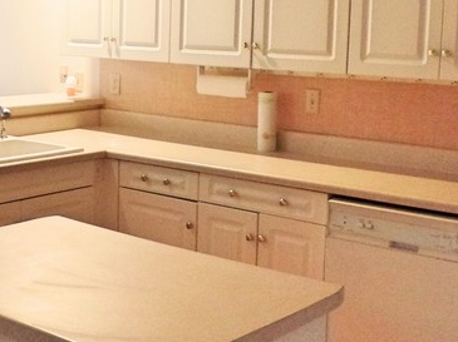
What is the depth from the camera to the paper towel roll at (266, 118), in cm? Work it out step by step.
Opposite edges: (266, 91), (266, 154)
Physical size across the view ≈ 28.5 cm
Apparent size = 154 - 91 = 63 px
Focal length ≈ 790 px
Distance from the camera = focal length * physical size / apparent size = 790 * 28.5 / 63 = 357.4 cm
